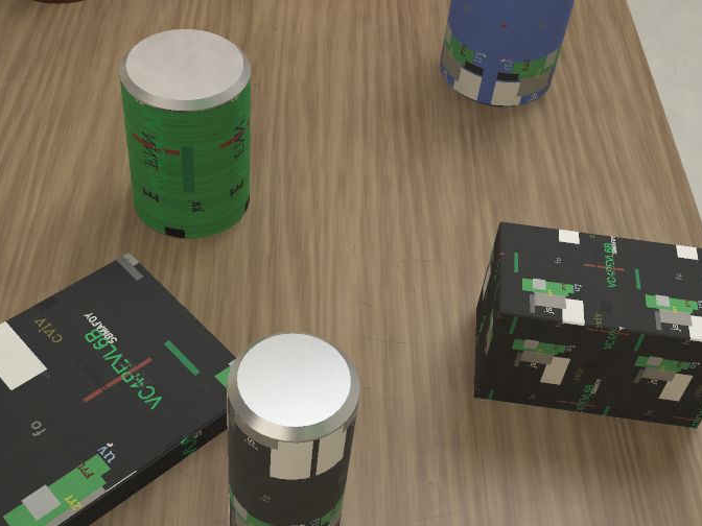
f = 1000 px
Input: The can at (x=188, y=132) is how far from the camera? Tell me briefly.
Output: Approximately 55 cm.
Input: The point at (x=261, y=133) is how far from the camera? Tell me briefly.
Output: Approximately 70 cm.
Input: The box at (x=606, y=325) is how far from the camera? Tell me briefly.
Output: Approximately 51 cm.
Input: The point at (x=523, y=366) is how far from the camera? Tell me briefly.
Output: Approximately 53 cm.
Input: The point at (x=185, y=49) is how far from the camera? Tell me briefly.
Output: Approximately 57 cm.
Input: The point at (x=397, y=349) is how far from the camera? Tell me briefly.
Output: Approximately 58 cm.
Input: Find the distance between the point at (x=130, y=38) and the camera. Tell me briefly.
Output: It's roughly 76 cm from the lens.
